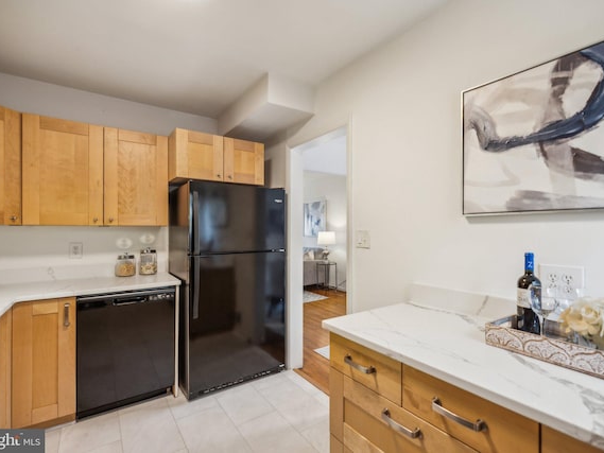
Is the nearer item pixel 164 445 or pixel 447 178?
pixel 447 178

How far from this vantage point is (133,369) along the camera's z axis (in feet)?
7.13

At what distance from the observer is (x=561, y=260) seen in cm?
109

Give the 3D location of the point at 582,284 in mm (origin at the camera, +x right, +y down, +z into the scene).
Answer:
(1003, 208, 1035)

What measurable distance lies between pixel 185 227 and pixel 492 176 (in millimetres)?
1993

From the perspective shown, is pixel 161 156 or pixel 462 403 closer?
pixel 462 403

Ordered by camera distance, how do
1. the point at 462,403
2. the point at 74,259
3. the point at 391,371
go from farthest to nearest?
the point at 74,259 > the point at 391,371 > the point at 462,403

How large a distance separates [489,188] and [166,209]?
7.84ft

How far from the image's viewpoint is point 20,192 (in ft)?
6.87

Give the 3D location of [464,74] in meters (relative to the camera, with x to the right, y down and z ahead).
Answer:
(0.78, -0.73, 1.41)

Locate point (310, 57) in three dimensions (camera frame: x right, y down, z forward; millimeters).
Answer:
(60, -1131, 1996)

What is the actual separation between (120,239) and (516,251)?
9.47ft

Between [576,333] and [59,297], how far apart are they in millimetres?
2594

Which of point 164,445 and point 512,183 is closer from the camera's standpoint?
point 512,183

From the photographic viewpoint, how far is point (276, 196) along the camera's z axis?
2602mm

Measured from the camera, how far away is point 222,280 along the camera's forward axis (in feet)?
7.69

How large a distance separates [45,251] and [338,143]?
11.3 ft

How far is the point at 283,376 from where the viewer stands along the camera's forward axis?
2.62m

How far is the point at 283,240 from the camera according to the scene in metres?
2.67

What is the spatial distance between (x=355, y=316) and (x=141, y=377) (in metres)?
1.77

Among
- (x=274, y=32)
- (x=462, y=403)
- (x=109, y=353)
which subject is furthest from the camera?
(x=109, y=353)

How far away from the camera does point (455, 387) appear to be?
2.73 feet

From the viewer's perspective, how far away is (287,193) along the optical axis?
272 centimetres
